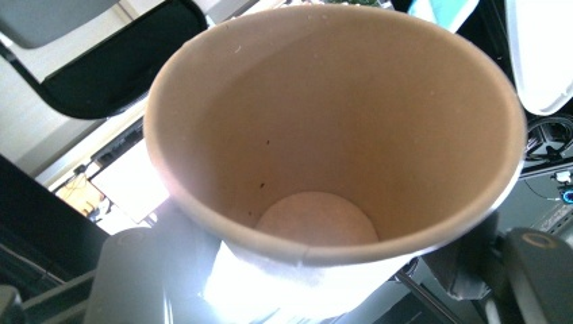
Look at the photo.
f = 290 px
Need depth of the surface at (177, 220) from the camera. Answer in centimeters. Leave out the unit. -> 7.2
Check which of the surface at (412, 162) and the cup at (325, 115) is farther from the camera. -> cup at (325, 115)
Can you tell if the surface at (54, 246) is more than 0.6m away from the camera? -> Yes
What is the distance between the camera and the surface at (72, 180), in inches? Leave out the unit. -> 60.2
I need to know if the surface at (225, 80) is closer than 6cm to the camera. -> No
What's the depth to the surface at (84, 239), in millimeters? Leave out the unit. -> 976
